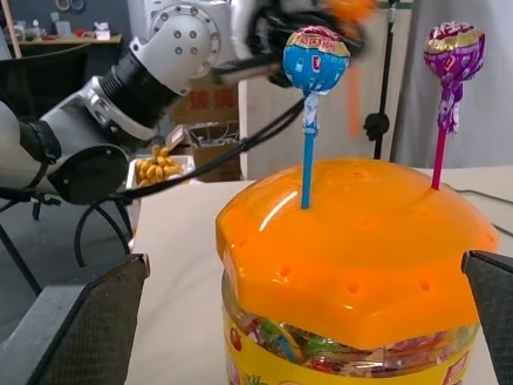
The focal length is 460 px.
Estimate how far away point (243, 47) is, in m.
0.324
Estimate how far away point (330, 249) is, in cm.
19.7
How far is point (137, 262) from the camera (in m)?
0.097
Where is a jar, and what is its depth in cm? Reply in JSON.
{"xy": [349, 311], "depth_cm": 18.5}
